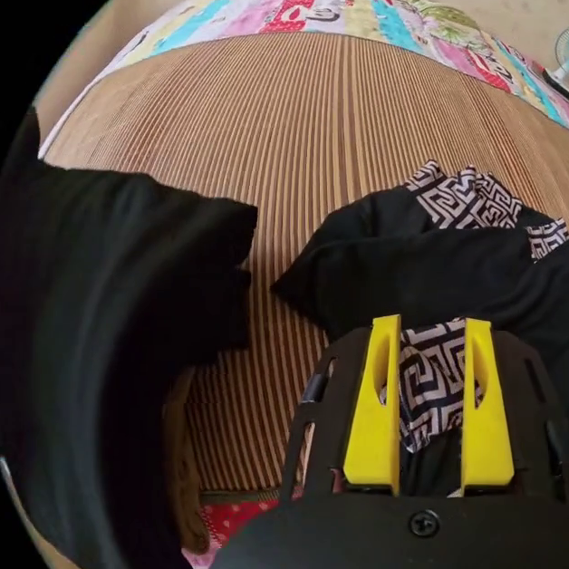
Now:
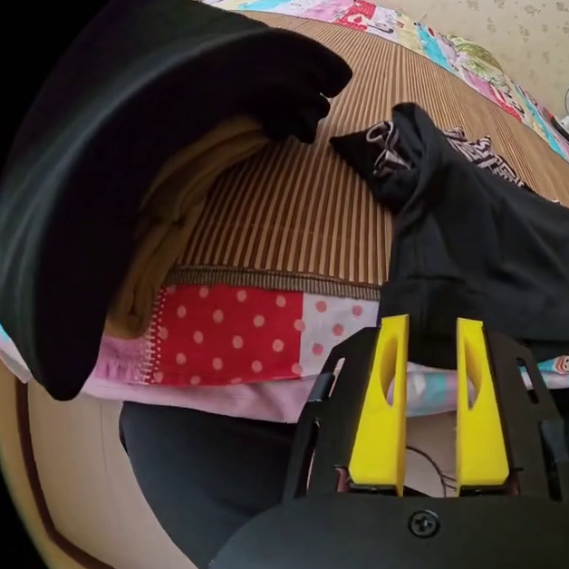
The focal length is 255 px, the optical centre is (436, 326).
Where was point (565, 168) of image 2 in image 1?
[565, 138]
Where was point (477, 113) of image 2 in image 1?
[454, 105]
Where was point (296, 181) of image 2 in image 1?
[254, 367]
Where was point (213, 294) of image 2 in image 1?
[242, 504]
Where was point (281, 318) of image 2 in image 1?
hidden
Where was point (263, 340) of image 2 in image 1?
hidden
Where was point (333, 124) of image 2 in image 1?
[268, 240]
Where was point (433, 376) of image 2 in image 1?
hidden
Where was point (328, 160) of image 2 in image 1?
[276, 315]
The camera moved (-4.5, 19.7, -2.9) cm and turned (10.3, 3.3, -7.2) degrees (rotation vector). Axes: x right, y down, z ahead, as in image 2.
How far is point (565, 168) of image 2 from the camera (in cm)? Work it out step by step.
In image 1: (565, 138)
Lens distortion: too large to triangulate
Depth by eye ≈ 91.0 cm
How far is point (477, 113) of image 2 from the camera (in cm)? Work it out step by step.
In image 1: (454, 105)
Lens distortion: too large to triangulate
Depth by eye ≈ 58.1 cm
